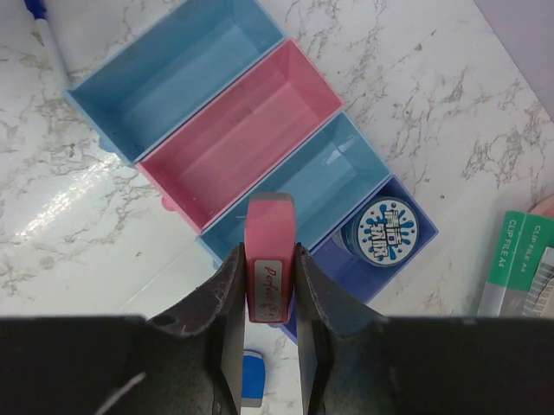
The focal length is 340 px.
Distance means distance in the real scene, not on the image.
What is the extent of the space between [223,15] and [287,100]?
0.102 m

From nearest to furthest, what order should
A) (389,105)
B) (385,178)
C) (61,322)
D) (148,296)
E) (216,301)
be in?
1. (61,322)
2. (216,301)
3. (385,178)
4. (148,296)
5. (389,105)

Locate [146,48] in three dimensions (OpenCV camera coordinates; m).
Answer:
(-0.108, -0.134, 0.281)

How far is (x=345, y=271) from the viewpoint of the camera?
0.373 meters

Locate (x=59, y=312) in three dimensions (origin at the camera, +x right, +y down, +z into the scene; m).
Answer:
(-0.215, 0.104, 0.332)

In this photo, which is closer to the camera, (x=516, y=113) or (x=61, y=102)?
(x=61, y=102)

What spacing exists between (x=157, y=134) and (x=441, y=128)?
0.312 metres

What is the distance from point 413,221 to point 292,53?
0.610 ft

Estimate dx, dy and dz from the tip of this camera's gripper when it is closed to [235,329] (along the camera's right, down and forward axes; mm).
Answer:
(-9, 12, -58)

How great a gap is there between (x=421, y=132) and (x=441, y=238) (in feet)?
0.410

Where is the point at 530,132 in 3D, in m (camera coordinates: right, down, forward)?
(0.309, -0.092, 0.406)

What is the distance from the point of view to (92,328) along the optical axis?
0.109 ft

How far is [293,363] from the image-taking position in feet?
1.230

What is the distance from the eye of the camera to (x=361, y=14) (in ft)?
1.191

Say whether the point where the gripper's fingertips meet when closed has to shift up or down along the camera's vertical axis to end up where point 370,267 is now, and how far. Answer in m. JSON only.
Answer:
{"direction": "down", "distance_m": 0.040}

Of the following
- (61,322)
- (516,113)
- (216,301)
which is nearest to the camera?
(61,322)

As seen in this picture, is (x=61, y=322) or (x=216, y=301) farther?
(x=216, y=301)

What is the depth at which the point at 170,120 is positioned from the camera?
33.5cm

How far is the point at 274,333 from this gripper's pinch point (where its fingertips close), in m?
0.249

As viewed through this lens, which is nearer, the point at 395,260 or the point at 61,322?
the point at 61,322

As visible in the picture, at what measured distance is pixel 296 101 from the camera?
1.159 ft

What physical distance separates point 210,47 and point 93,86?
0.123m

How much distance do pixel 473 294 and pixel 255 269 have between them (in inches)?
14.90

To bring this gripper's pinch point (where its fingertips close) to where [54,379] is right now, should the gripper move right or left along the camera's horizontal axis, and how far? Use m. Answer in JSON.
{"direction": "left", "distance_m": 0.018}

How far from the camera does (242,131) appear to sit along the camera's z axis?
34.7 cm

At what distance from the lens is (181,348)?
4.4cm

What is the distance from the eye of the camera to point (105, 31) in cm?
32.4
